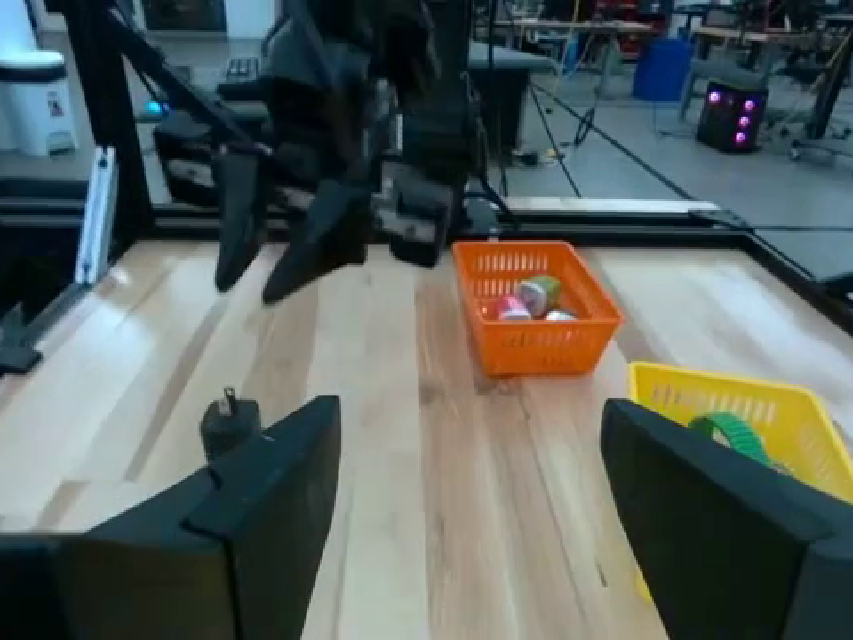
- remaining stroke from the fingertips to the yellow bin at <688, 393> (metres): 0.240
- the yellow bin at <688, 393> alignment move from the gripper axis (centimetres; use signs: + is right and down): 16.4, 11.8
